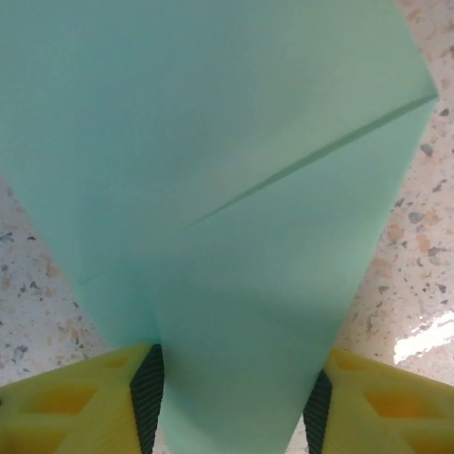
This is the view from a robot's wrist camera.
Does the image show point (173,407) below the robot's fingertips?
yes
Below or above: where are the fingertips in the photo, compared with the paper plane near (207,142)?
below
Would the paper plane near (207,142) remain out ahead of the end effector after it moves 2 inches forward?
no
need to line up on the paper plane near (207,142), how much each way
left: 0.2 inches and up: 2.0 inches
